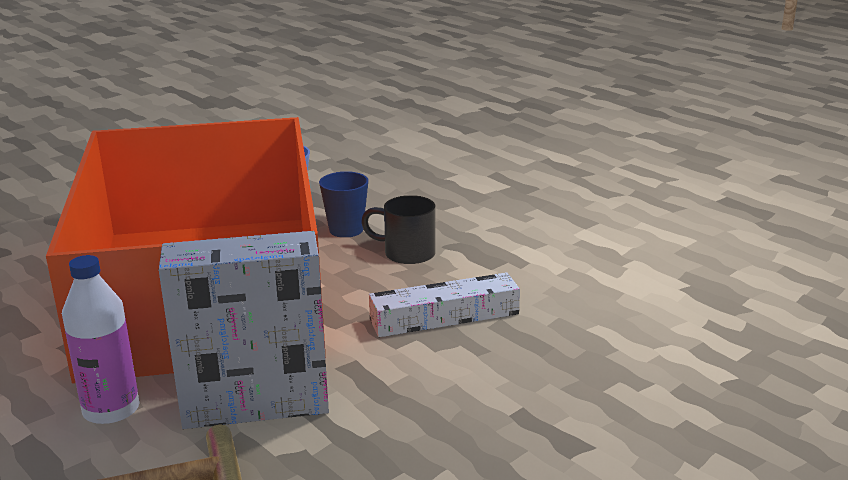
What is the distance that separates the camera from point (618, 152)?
1.809m

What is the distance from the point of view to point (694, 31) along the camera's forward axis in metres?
2.541

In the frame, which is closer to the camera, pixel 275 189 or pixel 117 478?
pixel 117 478

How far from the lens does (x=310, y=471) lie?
3.382ft

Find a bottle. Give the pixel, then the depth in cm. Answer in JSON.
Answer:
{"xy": [99, 345], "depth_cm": 106.3}

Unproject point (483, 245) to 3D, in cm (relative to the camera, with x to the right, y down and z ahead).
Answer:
(8.9, 0.8, 148.4)

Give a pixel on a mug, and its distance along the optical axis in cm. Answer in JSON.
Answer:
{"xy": [406, 231], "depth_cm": 141.1}

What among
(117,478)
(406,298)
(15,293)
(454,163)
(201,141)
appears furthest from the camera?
(454,163)

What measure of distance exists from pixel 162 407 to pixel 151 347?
0.260ft

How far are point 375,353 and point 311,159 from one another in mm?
651

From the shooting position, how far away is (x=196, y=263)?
1.014 m

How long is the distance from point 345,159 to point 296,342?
2.516ft

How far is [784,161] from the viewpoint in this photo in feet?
5.785

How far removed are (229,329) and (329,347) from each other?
214 mm

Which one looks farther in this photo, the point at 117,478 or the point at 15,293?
the point at 15,293

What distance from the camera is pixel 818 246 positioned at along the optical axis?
1.470m

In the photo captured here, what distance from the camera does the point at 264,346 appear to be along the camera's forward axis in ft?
3.497

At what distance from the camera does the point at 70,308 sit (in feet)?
3.452

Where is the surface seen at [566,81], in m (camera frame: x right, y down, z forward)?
(0.313, -0.348, 2.184)
